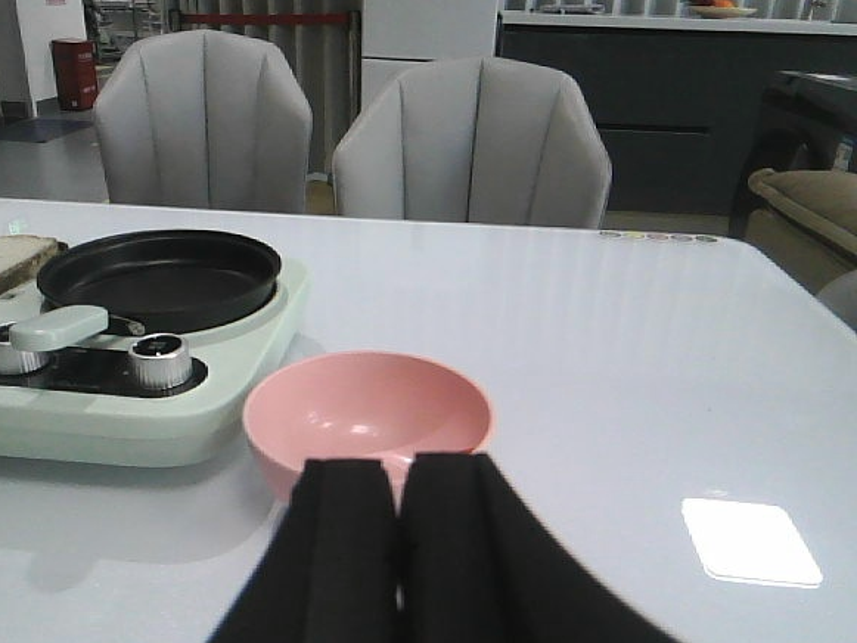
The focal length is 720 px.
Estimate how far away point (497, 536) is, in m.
0.089
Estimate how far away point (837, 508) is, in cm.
41.7
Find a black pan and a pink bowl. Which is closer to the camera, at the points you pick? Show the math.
Black pan: pixel (170, 280), depth ≈ 55.2 cm
Pink bowl: pixel (350, 403), depth ≈ 43.7 cm
Compare the depths: 43.7 < 55.2
Answer: pink bowl
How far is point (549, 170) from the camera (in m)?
1.269
